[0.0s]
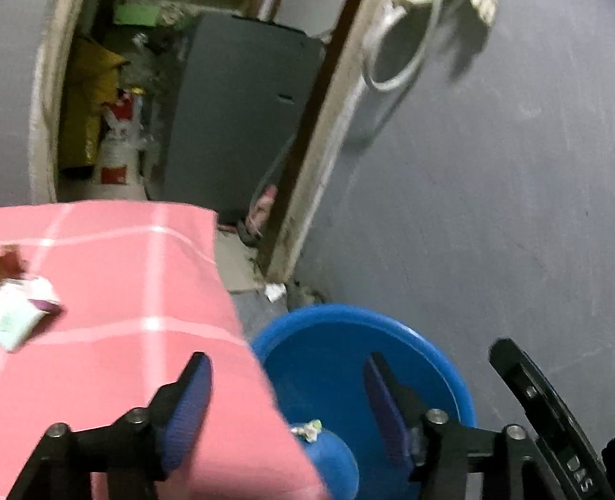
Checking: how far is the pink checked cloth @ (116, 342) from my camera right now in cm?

Around 12.4 cm

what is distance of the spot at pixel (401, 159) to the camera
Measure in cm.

Around 72.8 cm

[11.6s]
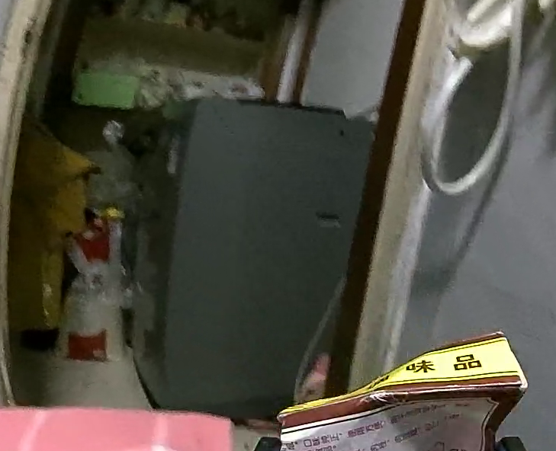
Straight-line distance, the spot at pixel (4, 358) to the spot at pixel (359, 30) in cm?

Around 138.3 cm

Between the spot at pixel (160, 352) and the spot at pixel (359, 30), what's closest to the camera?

The spot at pixel (160, 352)

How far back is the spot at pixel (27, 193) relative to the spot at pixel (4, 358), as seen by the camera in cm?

Around 76.6 cm

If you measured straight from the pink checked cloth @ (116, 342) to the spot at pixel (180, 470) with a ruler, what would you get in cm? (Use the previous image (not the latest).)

Around 7.5 cm

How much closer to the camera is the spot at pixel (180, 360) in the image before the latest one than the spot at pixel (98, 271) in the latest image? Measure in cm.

138.6 cm

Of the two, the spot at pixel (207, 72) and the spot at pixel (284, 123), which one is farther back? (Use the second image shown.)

The spot at pixel (207, 72)

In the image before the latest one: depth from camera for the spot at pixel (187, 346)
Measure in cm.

Around 13.8 cm

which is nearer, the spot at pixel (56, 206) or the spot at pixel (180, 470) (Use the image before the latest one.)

The spot at pixel (180, 470)

